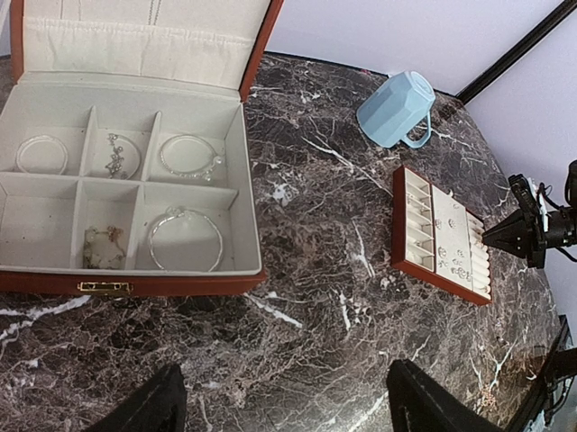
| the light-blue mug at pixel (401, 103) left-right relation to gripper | Right. |
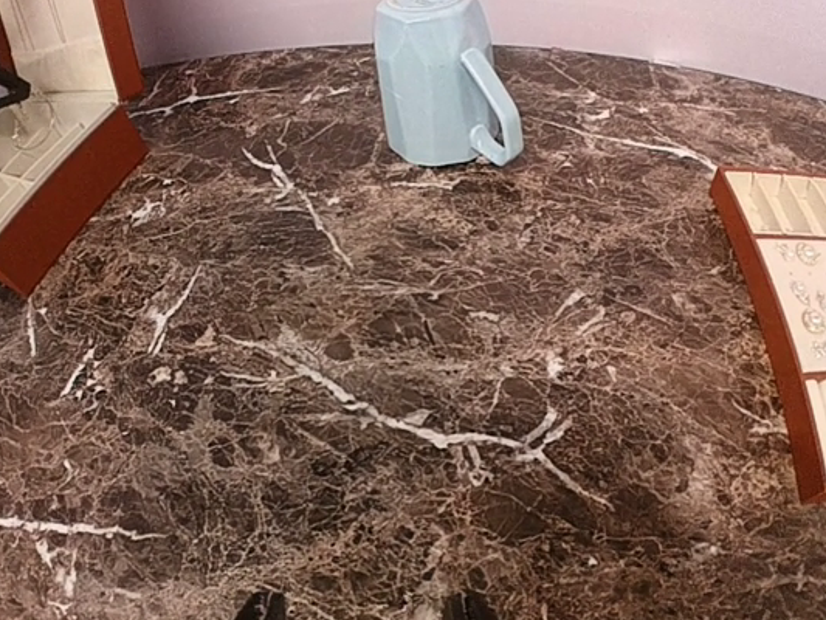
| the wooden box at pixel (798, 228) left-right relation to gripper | Right. |
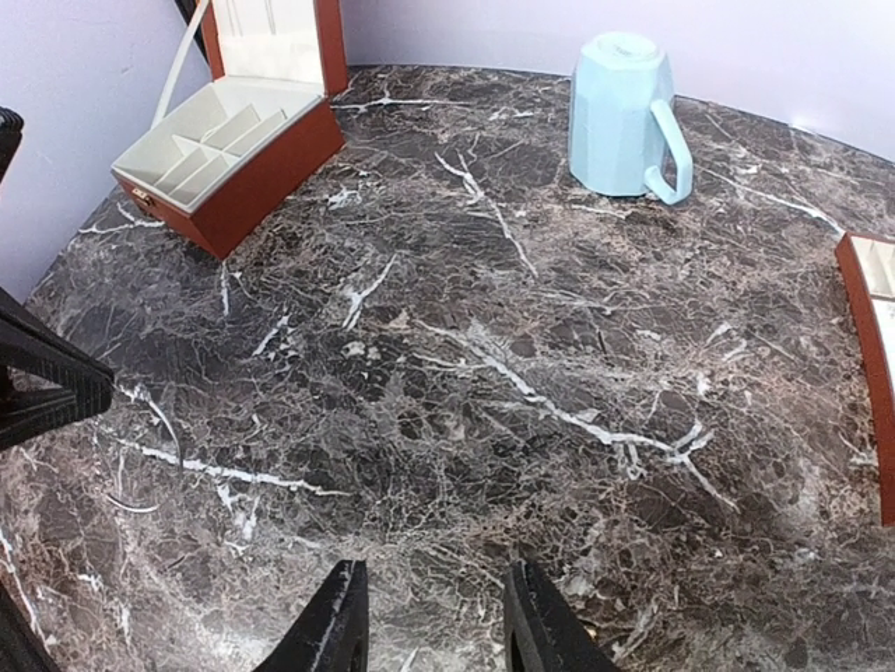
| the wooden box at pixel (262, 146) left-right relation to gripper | Left. |
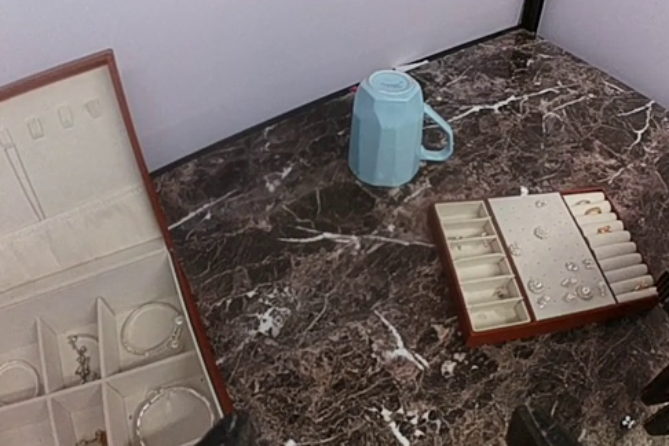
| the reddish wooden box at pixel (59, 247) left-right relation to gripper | Left. |
